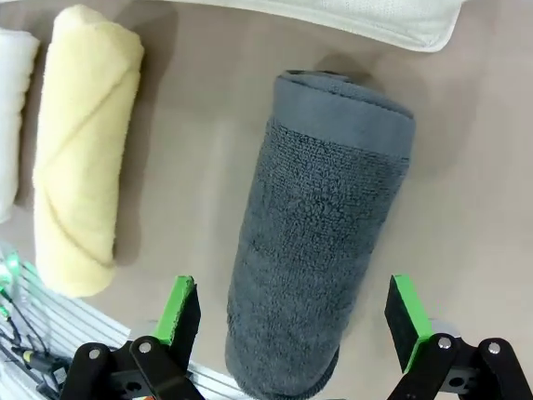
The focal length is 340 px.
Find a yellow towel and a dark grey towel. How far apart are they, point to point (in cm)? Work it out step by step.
Yellow towel: at (91, 74), depth ~ 18.1 cm
Dark grey towel: at (333, 160), depth ~ 14.7 cm
Difference in the image plane ~ 16.5 cm
Depth difference = 18.1 - 14.7 = 3.4 cm
Total distance = sqrt(difference in the image plane**2 + depth difference**2) = sqrt(16.5**2 + 3.4**2) = 16.8 cm
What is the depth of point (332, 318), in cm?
17.7
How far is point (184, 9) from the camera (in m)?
0.22
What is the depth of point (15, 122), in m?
0.25
